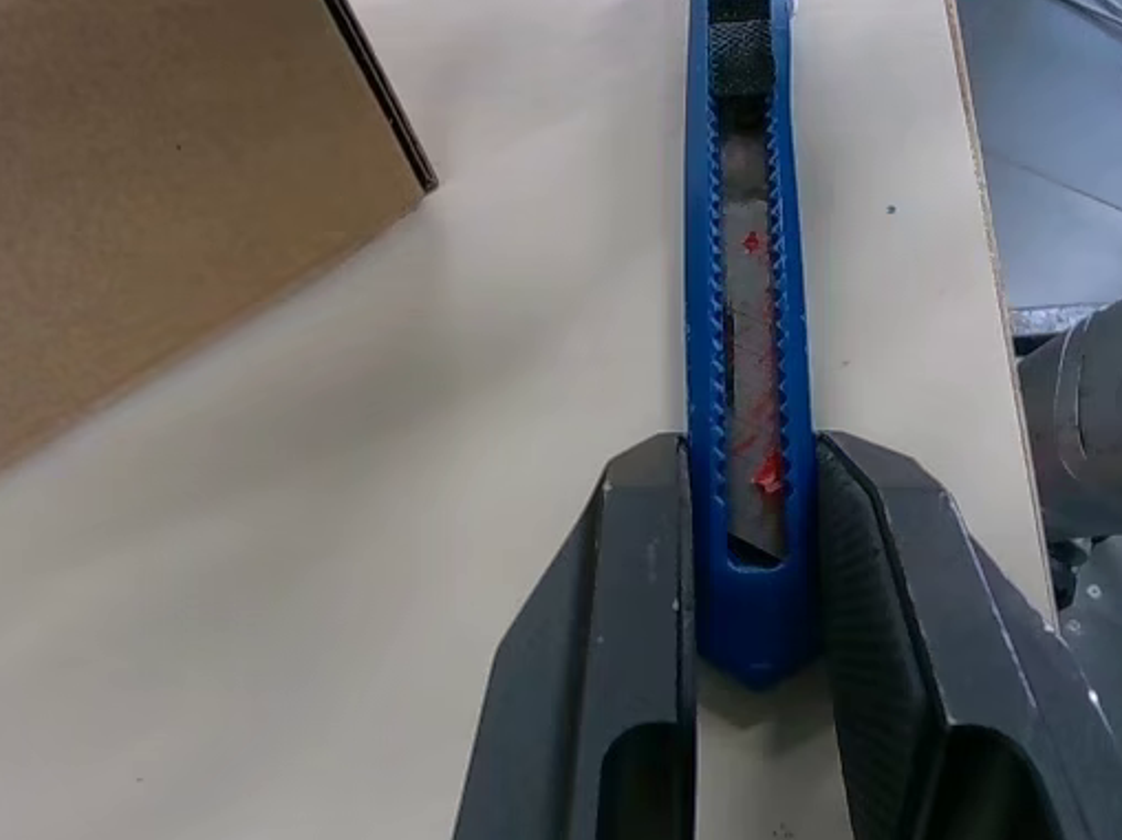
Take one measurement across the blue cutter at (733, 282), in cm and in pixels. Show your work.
Physical size ≈ 1.4 cm
Endpoints: (686, 285), (803, 280)
Size in pixels = √((803 - 686)² + (285 - 280)²) = 117 px
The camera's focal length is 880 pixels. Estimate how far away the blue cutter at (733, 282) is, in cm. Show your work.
Depth = focal length · physical size / size in pixels = 880 · 1.4 / 117 = 10.5 cm
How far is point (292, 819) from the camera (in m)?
0.089
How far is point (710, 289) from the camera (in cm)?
10.7
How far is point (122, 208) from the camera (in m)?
0.100
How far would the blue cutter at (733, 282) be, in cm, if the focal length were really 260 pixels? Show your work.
Depth = focal length · physical size / size in pixels = 260 · 1.4 / 117 = 3.1 cm
